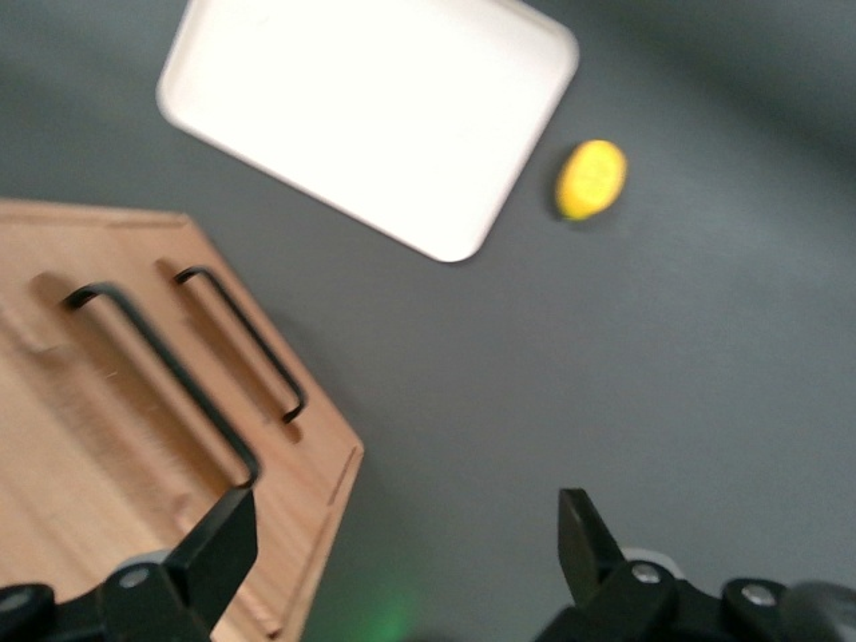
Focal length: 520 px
Question: Operator check: the handle @ 203,270 left or right of TCP?
Answer: The lateral correction needed for the handle @ 203,270 is to the left.

Question: How far in the gripper's pointing direction does the handle @ 203,270 lie beyond the fingertips?
Answer: For the fingertips to be even with the handle @ 203,270, the arm must advance 0.320 m.

Question: From the wrist camera's point of view, how high or low is the handle @ 203,270 relative to the gripper's aim?
Answer: In the gripper's frame, the handle @ 203,270 sits relative to its pointing line, up or down, at 0.059 m up.

